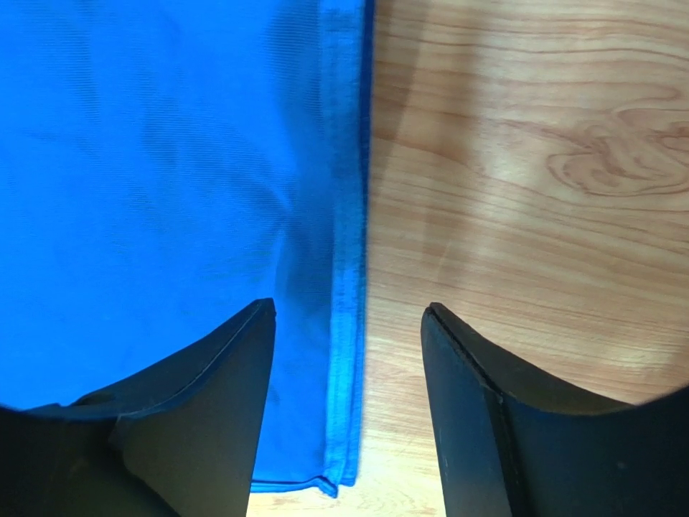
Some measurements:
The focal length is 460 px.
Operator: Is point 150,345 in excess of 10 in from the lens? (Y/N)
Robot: N
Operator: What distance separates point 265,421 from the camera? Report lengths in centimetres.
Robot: 20.1 cm
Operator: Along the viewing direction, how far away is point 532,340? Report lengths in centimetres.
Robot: 17.3 cm
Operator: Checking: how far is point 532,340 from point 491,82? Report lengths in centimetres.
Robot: 9.7 cm
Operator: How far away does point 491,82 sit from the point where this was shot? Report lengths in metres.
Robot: 0.124 m
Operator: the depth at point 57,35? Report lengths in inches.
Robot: 4.8 in
